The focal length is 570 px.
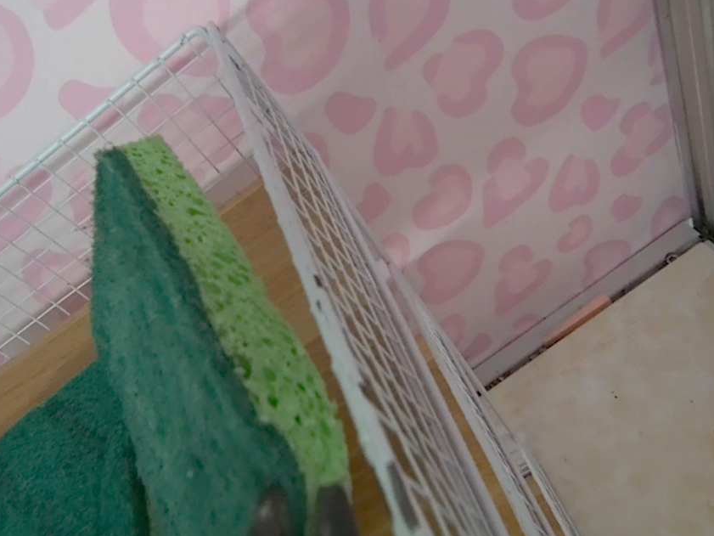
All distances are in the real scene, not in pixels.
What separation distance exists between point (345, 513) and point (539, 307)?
56.4 centimetres

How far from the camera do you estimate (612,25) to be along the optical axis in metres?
0.443

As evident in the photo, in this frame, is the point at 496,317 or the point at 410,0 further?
the point at 496,317

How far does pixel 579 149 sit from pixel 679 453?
9.59 inches

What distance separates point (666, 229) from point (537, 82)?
0.261m

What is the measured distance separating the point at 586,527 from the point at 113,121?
475mm

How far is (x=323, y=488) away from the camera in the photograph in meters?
0.097

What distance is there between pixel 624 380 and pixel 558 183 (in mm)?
177

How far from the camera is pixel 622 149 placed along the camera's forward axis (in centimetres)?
52.8

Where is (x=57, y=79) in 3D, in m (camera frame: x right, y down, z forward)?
(-0.182, -0.107, 0.318)

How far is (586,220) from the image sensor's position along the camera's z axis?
22.42 inches

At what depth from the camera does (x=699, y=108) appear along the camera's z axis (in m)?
0.488

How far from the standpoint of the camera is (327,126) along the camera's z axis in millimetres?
404

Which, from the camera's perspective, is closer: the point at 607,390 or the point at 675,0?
the point at 675,0

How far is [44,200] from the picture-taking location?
14.25 inches

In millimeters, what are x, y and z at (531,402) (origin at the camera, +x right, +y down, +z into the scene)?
(161, 116, 584)

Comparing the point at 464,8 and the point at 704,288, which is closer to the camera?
the point at 464,8

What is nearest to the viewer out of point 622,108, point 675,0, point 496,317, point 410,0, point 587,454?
point 410,0

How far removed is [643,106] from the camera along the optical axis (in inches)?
19.95

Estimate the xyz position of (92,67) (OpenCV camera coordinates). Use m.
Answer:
(-0.162, -0.114, 0.322)

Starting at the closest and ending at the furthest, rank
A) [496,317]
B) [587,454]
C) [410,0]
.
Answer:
[410,0]
[587,454]
[496,317]

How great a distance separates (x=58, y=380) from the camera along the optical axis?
24.9cm

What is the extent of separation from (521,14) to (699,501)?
37.4 cm
